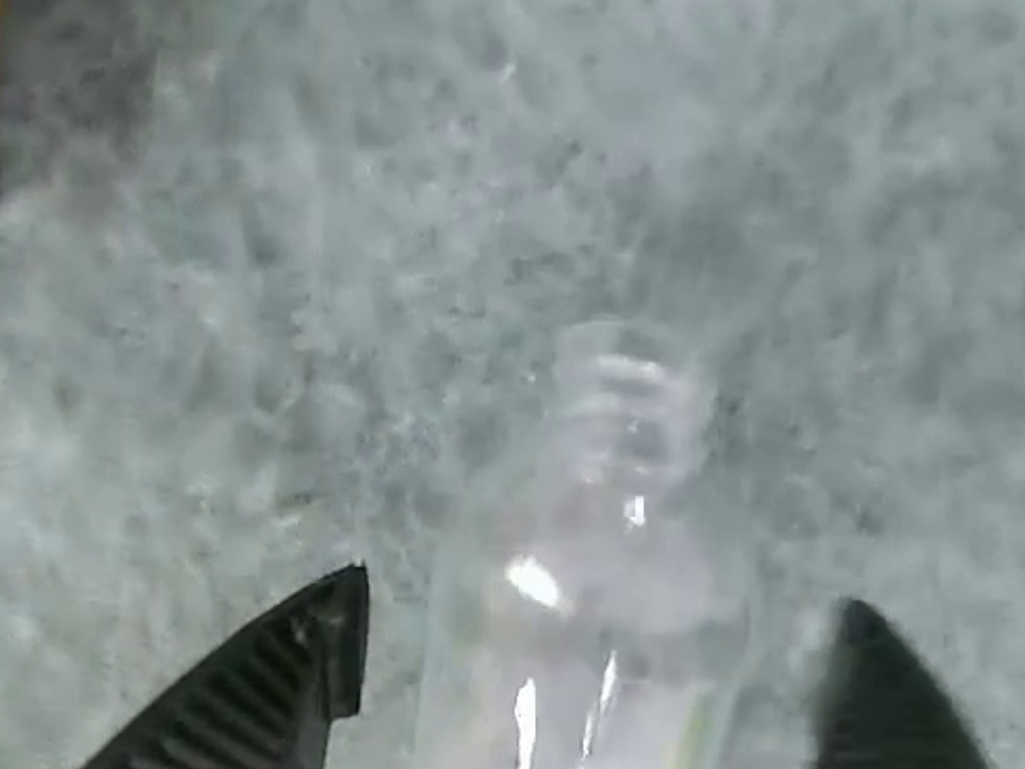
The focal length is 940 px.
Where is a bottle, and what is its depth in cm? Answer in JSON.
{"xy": [588, 653], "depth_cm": 14.2}
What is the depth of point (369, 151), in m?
0.12
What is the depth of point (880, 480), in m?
0.14
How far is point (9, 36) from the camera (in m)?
0.12
